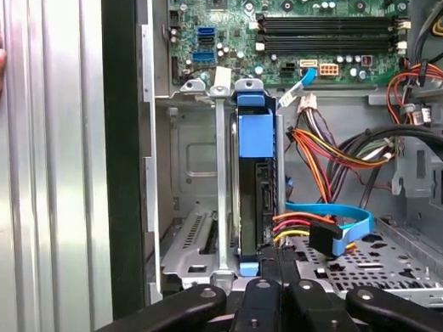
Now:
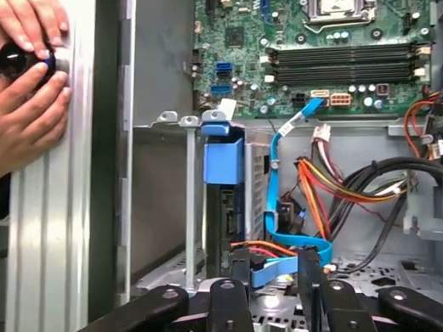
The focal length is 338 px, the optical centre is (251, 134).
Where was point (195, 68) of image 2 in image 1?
[174, 32]
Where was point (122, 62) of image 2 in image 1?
[139, 21]
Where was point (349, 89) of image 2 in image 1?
[336, 60]
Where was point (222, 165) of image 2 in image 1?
[257, 137]
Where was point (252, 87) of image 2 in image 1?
[238, 55]
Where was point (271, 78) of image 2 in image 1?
[262, 46]
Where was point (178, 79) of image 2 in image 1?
[159, 44]
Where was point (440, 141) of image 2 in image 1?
[423, 109]
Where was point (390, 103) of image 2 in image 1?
[372, 73]
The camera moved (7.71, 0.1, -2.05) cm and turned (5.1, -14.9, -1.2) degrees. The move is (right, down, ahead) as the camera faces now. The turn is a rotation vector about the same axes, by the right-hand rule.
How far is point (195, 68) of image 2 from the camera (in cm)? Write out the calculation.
Same point in image 1: (174, 32)
Lens distortion: small
Without the rotation = (174, 32) rotated by (-5.1, 14.9, 1.2) degrees = (266, 66)
Parallax in x = 266 - 195 = 71 px
Pixels from centre = 266 - 251 = 15 px
Depth = (focal length * move right - pixels from centre * move ahead) / parallax = (338 * 7.71 - 15 * (-2.05)) / 71 = (2605.98 - (-30.75)) / 71 = 2636.73 / 71 = 37.1 cm
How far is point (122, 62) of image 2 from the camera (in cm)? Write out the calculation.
Same point in image 1: (139, 21)
Lens distortion: small
Without the rotation = (139, 21) rotated by (-5.1, 14.9, 1.2) degrees = (234, 57)
Parallax in x = 234 - 122 = 112 px
Pixels from centre = 234 - 251 = -17 px
Depth = (focal length * move right - pixels from centre * move ahead) / parallax = (338 * 7.71 - (-17) * (-2.05)) / 112 = (2605.98 - 34.85) / 112 = 2571.13 / 112 = 23.0 cm
